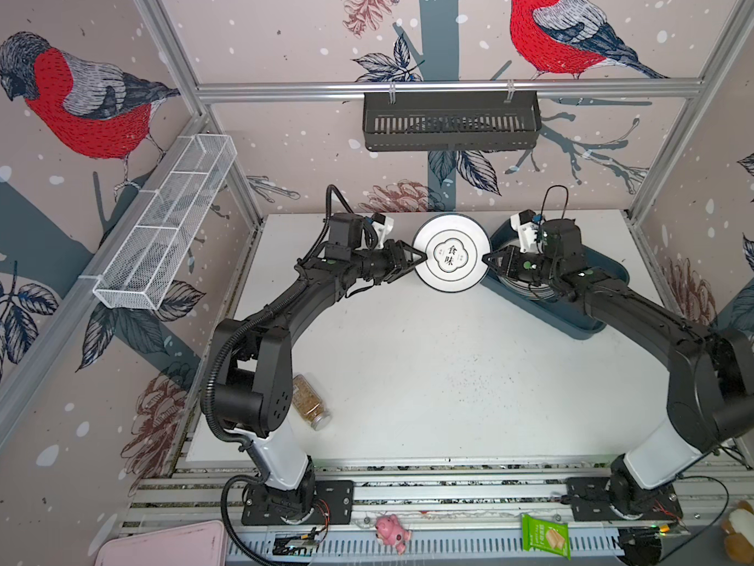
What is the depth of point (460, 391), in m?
0.884
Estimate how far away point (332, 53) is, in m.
0.904
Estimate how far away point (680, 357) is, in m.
0.459
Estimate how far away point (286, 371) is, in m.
0.501
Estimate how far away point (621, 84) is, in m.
0.930
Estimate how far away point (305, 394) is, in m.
0.831
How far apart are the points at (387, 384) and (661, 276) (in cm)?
83.3
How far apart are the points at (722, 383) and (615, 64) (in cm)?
74.2
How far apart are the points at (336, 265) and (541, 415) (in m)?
0.547
